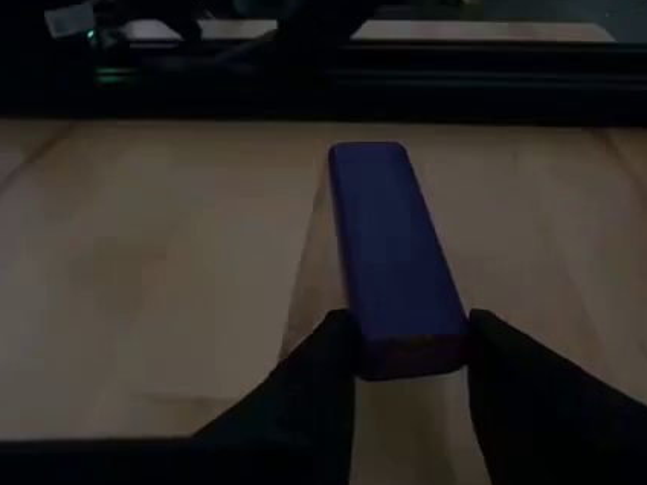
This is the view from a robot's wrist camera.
* **measured depth of pixel (x=446, y=328):** 10 centimeters
* **lens-to-pixel (x=110, y=72) distance:** 28 centimeters
* **more distant: pixel (x=168, y=382) or pixel (x=321, y=249):** pixel (x=321, y=249)
* **lens-to-pixel (x=510, y=75) distance:** 26 centimeters
